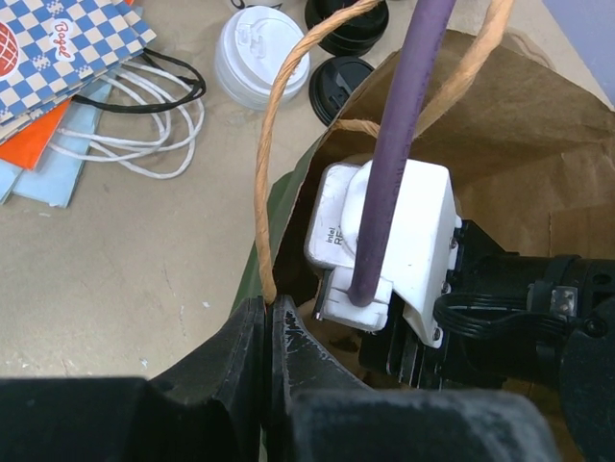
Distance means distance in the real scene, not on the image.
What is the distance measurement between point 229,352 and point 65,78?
329 millimetres

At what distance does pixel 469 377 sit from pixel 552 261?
0.063 metres

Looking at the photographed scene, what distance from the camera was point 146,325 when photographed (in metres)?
0.352

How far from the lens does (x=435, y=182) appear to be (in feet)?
0.484

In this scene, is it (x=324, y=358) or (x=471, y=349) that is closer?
(x=324, y=358)

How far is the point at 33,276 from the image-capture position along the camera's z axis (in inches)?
12.90

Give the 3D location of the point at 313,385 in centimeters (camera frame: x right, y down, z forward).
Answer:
(0.1, 2.7, 7.3)

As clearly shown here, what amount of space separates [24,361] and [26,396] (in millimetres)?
362

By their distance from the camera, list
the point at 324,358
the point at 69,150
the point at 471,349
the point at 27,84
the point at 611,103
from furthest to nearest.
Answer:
the point at 611,103, the point at 69,150, the point at 27,84, the point at 471,349, the point at 324,358

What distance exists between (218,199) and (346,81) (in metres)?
0.189

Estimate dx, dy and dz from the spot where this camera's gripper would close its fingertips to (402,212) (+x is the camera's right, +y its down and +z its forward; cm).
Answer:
(4.7, -3.3, -0.3)

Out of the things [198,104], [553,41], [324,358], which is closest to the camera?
[324,358]

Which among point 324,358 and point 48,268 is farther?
point 48,268

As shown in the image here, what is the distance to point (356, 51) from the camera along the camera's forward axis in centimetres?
46.1

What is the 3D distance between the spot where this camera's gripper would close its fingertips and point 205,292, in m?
0.243

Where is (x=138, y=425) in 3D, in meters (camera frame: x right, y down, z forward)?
(-0.017, 0.020, 0.041)

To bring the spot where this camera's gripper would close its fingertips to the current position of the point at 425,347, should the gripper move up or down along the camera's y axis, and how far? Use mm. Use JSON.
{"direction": "down", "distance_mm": 24}

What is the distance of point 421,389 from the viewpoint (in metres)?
0.175

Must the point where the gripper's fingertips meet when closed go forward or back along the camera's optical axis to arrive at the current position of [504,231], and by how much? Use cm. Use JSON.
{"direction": "forward", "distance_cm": 14.5}

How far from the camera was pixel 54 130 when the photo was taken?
1.078 ft

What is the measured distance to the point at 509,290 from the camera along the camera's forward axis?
0.593ft

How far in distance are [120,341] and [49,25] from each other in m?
0.266

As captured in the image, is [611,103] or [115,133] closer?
[115,133]

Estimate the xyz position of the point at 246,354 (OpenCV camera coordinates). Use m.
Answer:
(-0.014, 0.028, 0.091)

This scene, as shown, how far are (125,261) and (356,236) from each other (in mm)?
275

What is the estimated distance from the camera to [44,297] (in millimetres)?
328

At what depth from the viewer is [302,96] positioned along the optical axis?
0.441 meters
